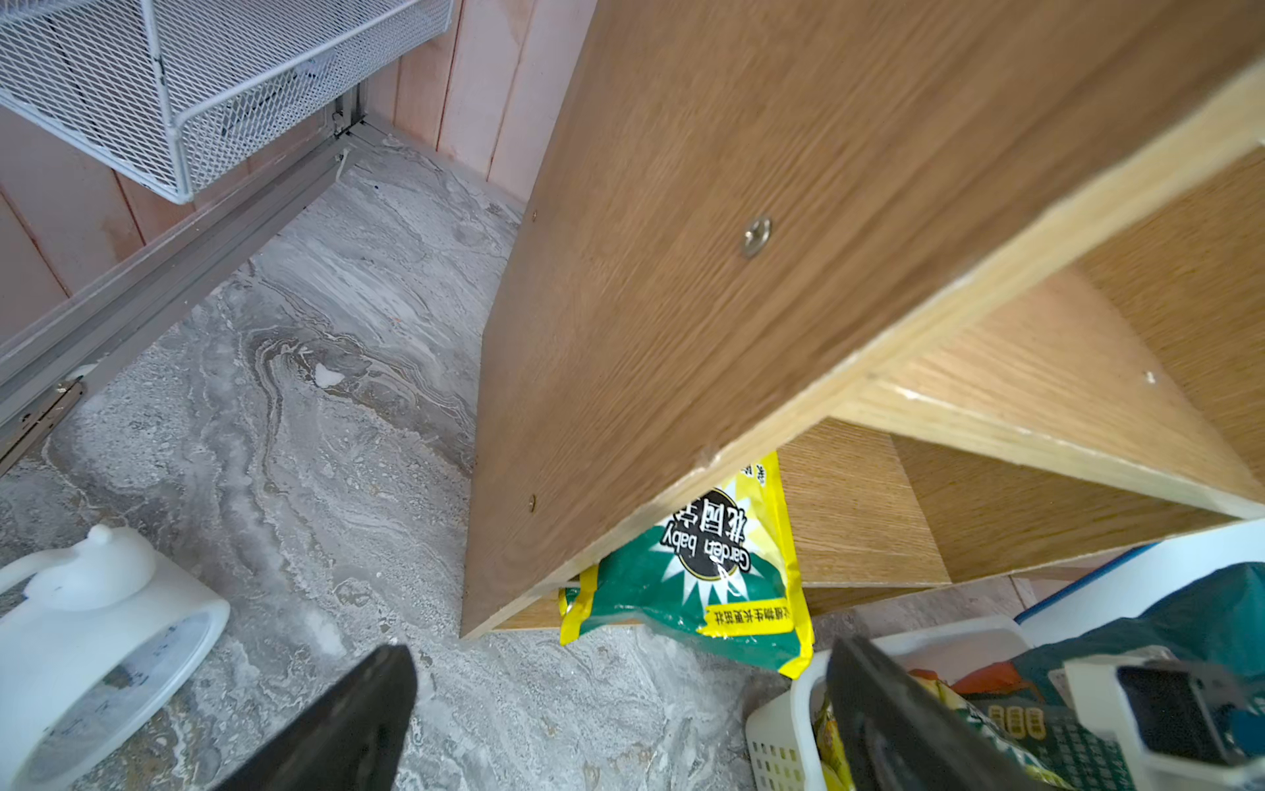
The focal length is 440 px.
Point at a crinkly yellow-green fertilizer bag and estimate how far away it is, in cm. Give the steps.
Pixel: (705, 578)
Edges: (562, 611), (796, 563)
Size in the image = sqrt((796 - 562)**2 + (611 - 563)**2) = 239 px
Actual size ~ 11.3 cm
Distance = focal length * actual size / size in the image = 440 * 11.3 / 239 = 20.8 cm
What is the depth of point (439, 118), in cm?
52.7
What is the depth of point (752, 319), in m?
0.092
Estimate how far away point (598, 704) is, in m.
0.330
